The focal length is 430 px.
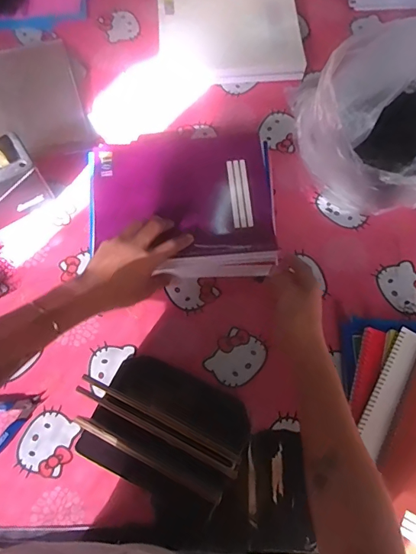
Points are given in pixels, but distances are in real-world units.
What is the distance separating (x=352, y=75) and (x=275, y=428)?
548 millimetres

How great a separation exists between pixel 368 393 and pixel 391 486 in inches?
4.42

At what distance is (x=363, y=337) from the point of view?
59.1 centimetres

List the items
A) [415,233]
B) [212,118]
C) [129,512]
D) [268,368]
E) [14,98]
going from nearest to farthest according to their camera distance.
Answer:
[129,512] < [268,368] < [415,233] < [212,118] < [14,98]

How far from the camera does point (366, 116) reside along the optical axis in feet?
2.037

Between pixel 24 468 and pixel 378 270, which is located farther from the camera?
pixel 378 270

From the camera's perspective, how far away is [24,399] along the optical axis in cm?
58.2

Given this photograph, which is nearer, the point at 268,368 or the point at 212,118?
the point at 268,368

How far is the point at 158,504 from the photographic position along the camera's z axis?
20.82 inches

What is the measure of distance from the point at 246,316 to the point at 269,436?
170 millimetres

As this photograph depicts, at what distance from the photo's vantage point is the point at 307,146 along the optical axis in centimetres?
65.6

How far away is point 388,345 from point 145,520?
0.390 metres

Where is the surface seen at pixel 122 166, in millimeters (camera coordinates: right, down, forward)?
(-127, -163, 652)

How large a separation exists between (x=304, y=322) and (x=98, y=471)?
13.07 inches

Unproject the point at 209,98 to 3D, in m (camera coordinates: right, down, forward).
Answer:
(0.003, -0.315, 0.790)

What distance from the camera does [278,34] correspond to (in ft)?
2.655

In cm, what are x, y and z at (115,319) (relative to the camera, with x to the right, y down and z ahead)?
(-13.6, 6.3, 62.8)

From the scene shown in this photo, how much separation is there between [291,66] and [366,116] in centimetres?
23.8

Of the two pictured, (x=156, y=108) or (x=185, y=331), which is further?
(x=156, y=108)

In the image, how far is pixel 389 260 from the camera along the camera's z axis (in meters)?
0.660

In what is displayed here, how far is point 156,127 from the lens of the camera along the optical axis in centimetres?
77.8

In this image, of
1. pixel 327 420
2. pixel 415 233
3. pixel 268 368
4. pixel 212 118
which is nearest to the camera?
pixel 327 420

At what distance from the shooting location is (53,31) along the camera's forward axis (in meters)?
0.875
